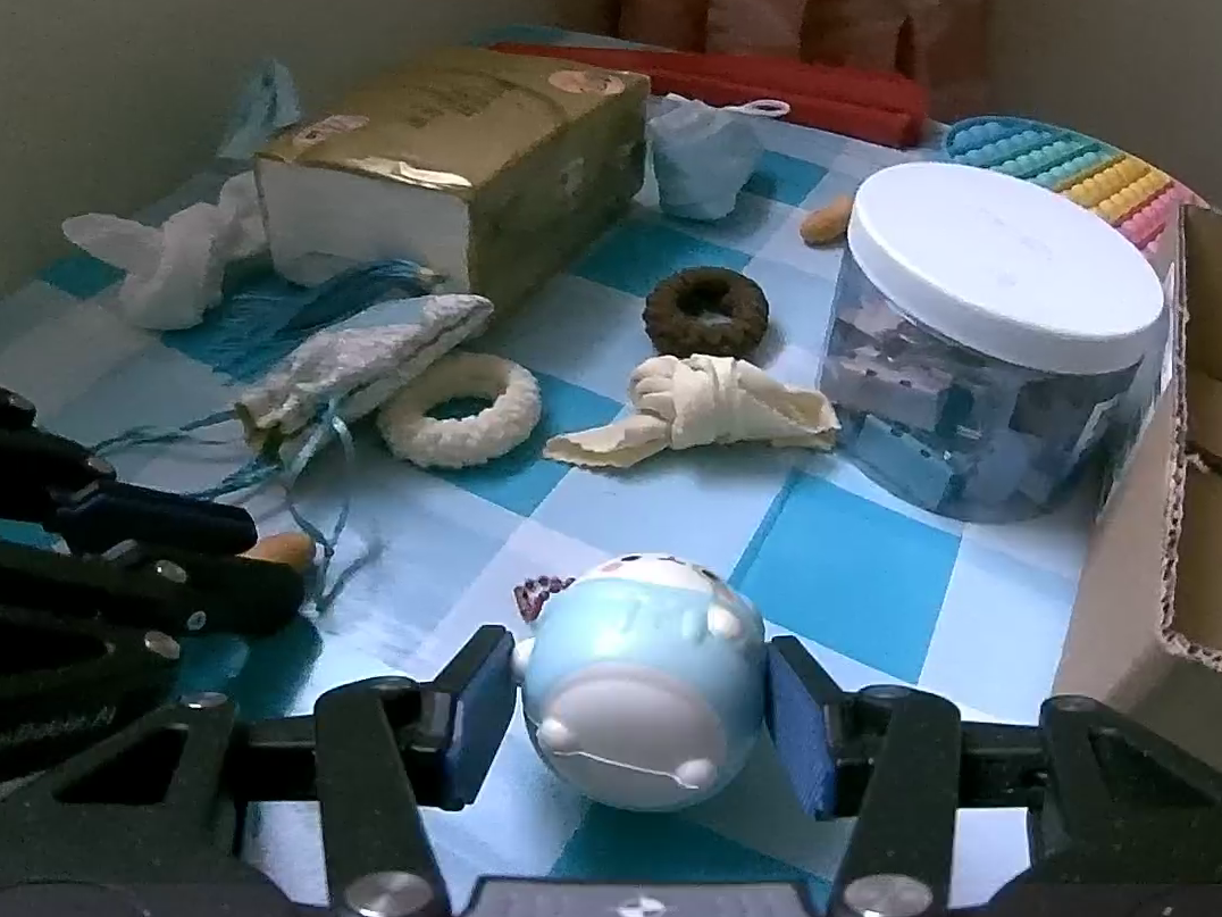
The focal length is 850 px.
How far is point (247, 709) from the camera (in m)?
0.18
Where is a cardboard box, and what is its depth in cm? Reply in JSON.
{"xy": [477, 165], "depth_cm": 25.5}
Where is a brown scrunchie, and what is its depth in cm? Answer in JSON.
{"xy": [679, 298], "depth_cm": 29.4}
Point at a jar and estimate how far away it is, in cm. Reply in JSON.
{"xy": [995, 324], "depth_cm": 19.9}
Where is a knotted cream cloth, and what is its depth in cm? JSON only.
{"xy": [692, 400], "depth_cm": 23.7}
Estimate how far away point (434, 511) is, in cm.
22.9
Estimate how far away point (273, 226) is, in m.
0.28
